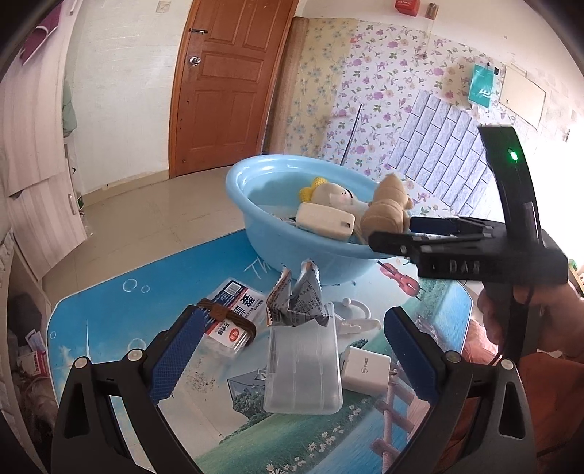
Query: Compared with the tan plush toy near [387, 207], is the white charger near [367, 368] farther from the camera?
(A) Yes
(B) No
Result: (B)
Query: what depth is the wooden door near [226, 83] at
(A) 127 centimetres
(B) 24 centimetres
(C) 73 centimetres
(D) 42 centimetres
Result: (A)
Query: the depth at the surface at [244, 99]?
(A) 219 centimetres
(B) 327 centimetres
(C) 147 centimetres
Result: (C)
Query: camera to the cream box near [324, 221] distance pls
(A) 10 centimetres
(B) 18 centimetres
Result: (B)
